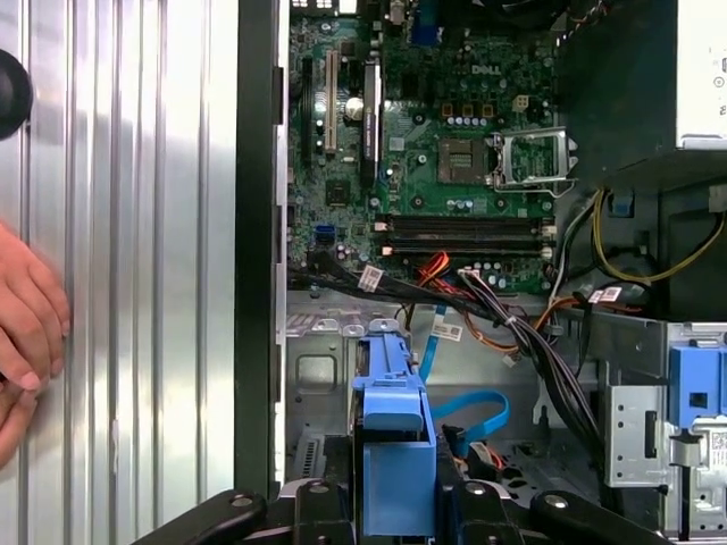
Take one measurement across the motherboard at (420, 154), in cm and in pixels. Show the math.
Physical size ≈ 20.6 cm
Edge pixels: (416, 267), (425, 32)
Apparent size = √((425 − 416)² + (267 − 32)²) = 235 px
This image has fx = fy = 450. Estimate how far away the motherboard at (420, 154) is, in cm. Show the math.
Distance = focal length × physical size / apparent size = 450 × 20.6 / 235 = 39.4 cm
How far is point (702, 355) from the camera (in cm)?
25.7
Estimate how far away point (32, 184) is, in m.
0.403
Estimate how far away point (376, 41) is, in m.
0.339
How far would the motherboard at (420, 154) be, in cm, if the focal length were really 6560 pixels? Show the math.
Distance = focal length × physical size / apparent size = 6560 × 20.6 / 235 = 575.0 cm
